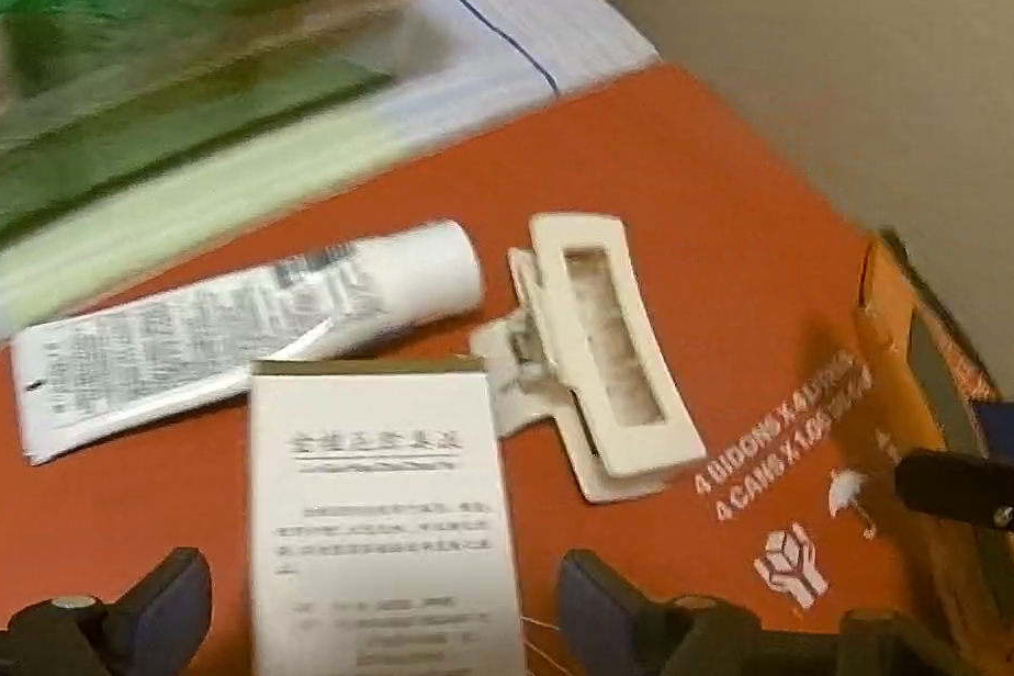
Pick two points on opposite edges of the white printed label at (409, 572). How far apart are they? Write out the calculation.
Actual size ≈ 4.8 cm
Edges: (250, 579), (515, 569)
Size in pixels = √((515 - 250)² + (579 - 569)²) = 265 px
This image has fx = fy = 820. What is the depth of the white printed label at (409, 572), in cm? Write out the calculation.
Distance from the camera = focal length × actual size / size in pixels = 820 × 4.8 / 265 = 14.9 cm
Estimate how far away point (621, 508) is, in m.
0.229
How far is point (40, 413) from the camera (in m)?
0.223
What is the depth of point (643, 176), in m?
0.299
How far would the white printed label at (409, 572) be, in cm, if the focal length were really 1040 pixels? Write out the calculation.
Distance from the camera = focal length × actual size / size in pixels = 1040 × 4.8 / 265 = 18.8 cm
